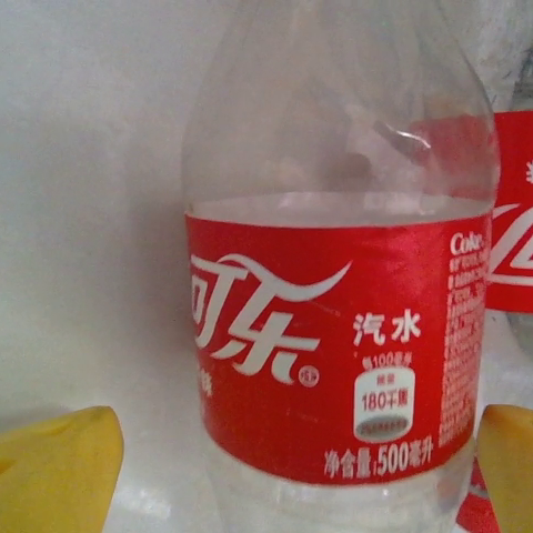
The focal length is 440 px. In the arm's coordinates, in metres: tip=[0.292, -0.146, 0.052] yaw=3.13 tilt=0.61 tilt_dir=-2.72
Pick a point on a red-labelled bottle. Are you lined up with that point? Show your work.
Red-labelled bottle: at (335, 333)
Going straight down, the gripper lands at: (298, 428)
Error right in the picture ~ -0.004 m
Error up in the picture ~ 0.028 m
Picture right, in the arm's axes = (cos(yaw), sin(yaw)) = (cos(3.13), sin(3.13)) = (-1.000, 0.012)
Picture up, in the arm's axes = (-sin(yaw), cos(yaw)) = (-0.012, -1.000)
Move = error right * picture right + error up * picture up = -0.004 * (-1.000, 0.012) + 0.028 * (-0.012, -1.000) = (0.004, -0.028) m
Goal = tip + move = (0.292, -0.146) + (0.004, -0.028) = (0.296, -0.174) m
Distance to move = sqrt(0.004**2 + (-0.028)**2) = 0.028 m
Lined up (within 0.02 m)? 0.028 >= 0.02, so no
